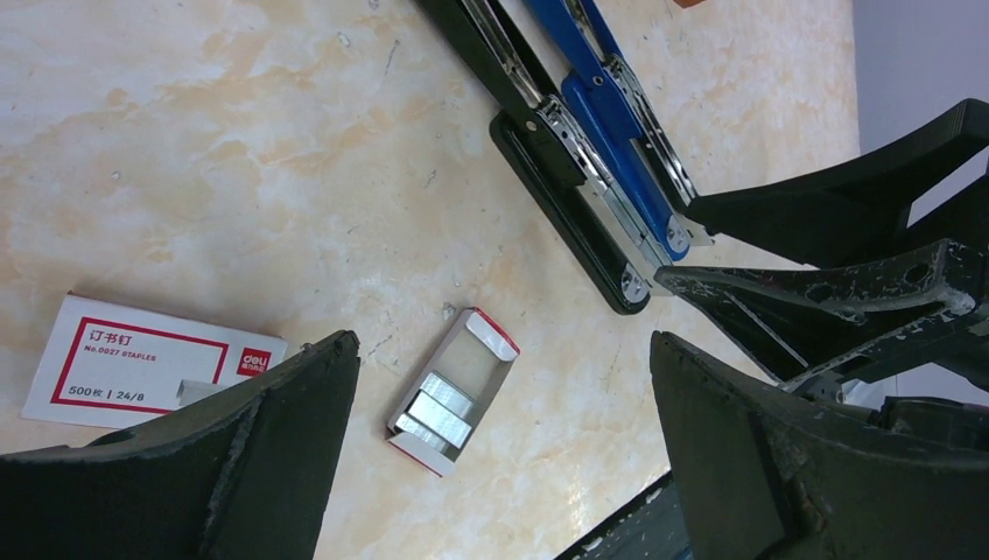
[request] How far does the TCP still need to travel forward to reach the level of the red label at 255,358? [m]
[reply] 0.015 m
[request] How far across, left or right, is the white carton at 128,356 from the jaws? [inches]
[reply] 4.7 in left
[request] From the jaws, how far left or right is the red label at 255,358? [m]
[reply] 0.091 m left
